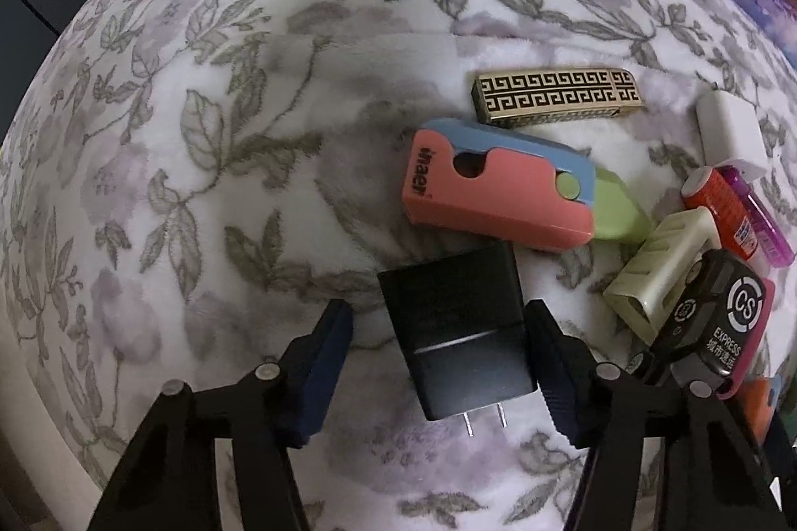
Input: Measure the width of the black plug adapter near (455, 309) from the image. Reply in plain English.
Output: A grasp on the black plug adapter near (455, 309) requires a jaw opening of about 1.5 inches.
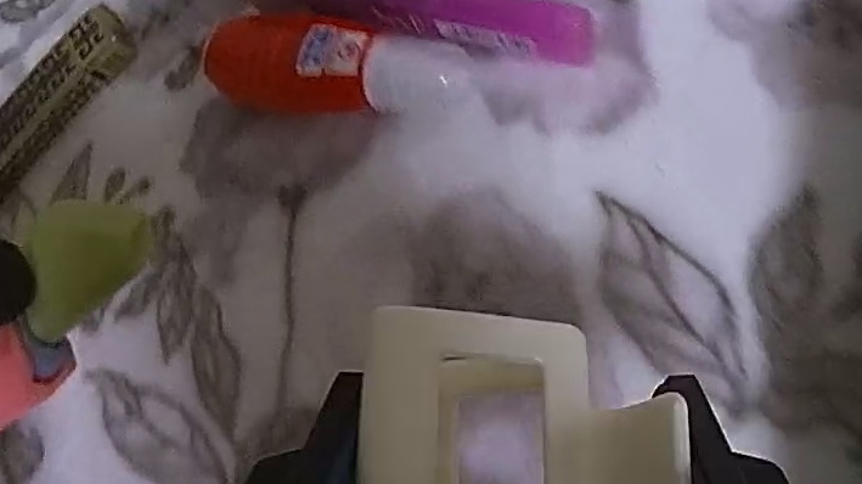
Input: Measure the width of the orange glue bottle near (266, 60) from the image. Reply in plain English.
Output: A grasp on the orange glue bottle near (266, 60) requires a jaw opening of about 1.0 inches.
